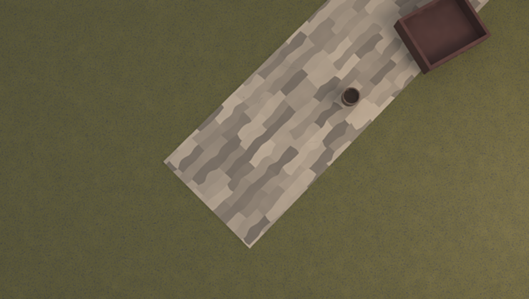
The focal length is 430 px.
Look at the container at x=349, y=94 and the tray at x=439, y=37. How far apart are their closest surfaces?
0.12 metres

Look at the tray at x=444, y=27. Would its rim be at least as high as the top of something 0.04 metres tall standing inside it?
Nope

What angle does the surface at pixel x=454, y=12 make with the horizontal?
0°

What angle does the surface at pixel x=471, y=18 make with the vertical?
1°

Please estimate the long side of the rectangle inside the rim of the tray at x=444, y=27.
0.11 metres

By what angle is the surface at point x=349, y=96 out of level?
0°

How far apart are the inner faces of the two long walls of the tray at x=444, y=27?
0.09 metres

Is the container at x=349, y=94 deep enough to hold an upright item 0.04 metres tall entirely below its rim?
Nope

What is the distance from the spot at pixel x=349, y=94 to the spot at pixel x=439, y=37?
0.19 metres

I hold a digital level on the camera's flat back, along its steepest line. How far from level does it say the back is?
7°

